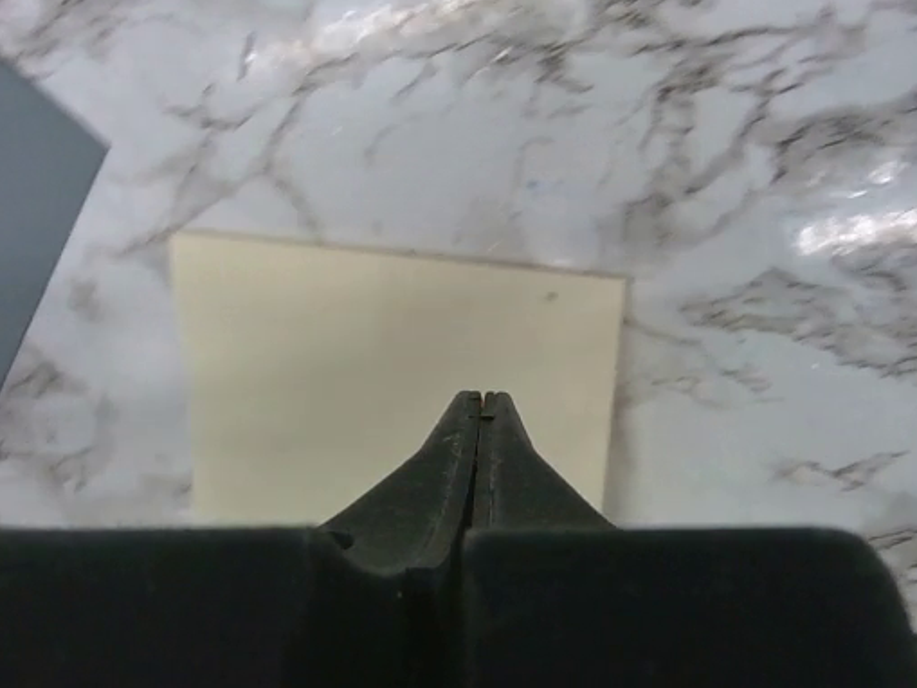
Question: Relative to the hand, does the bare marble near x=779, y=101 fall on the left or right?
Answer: right

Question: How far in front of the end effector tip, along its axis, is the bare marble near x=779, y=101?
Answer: 71 mm

